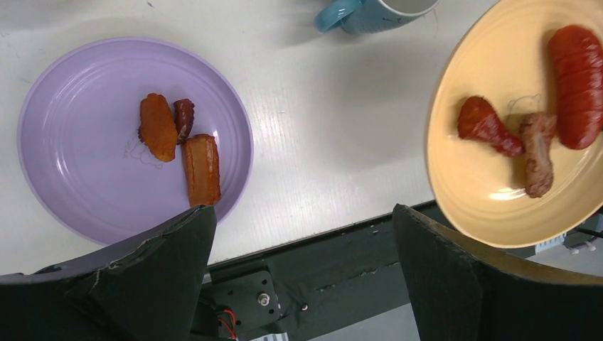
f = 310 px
> Could a small leftward step, from the camera's view, help line the gripper up with the red sausage?
[A] yes
[B] no
B
> Drag the red sausage horizontally toward the nearest side edge of the frame. Which of its sides is at the back, right or left?
[A] right
[B] left
B
